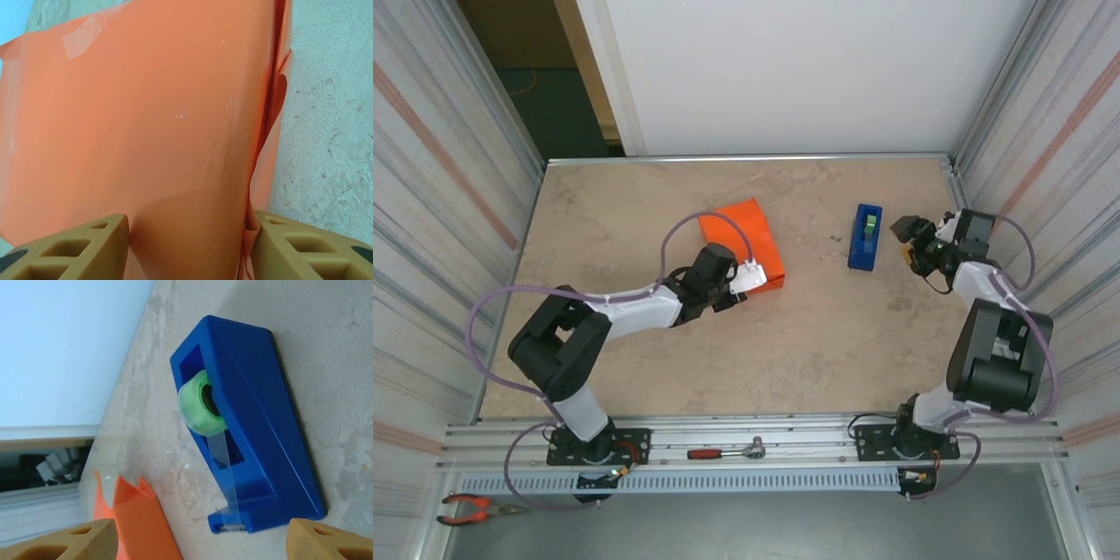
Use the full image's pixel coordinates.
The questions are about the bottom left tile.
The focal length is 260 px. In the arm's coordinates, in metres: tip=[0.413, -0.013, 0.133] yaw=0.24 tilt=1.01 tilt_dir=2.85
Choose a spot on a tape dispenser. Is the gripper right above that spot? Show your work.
Tape dispenser: pixel (255, 438)
Spot straight below the gripper: (356, 486)
Error right in the image ≈ -0.039 m
Error up in the image ≈ 0.031 m
Image right, in the arm's axes = (cos(yaw), sin(yaw)) = (cos(0.24), sin(0.24)) = (0.971, 0.238)
Image up, in the arm's axes = (-sin(yaw), cos(yaw)) = (-0.238, 0.971)
Move = error right · image right + error up · image up = -0.039 · (0.971, 0.238) + 0.031 · (-0.238, 0.971) = (-0.045, 0.021) m
Target = tip + move = (0.413, -0.013) + (-0.045, 0.021) = (0.368, 0.008) m
Distance to move = √((-0.045)² + 0.021²) = 0.050 m
Lined up (within 0.02 m)? 0.050 ≥ 0.02, so no
